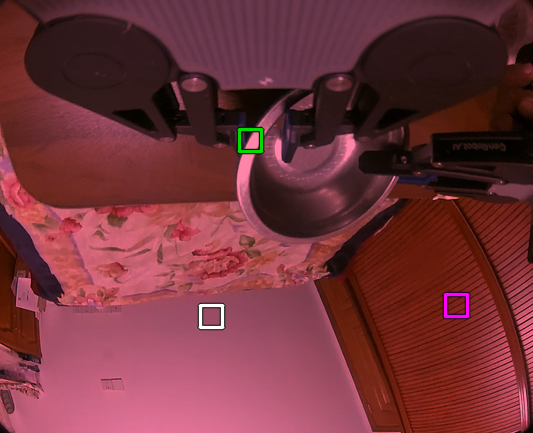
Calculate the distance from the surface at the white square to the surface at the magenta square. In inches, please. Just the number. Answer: 67.1
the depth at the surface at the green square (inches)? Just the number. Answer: 4.6
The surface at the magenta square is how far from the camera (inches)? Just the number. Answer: 29.0
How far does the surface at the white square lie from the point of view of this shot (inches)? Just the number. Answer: 72.2
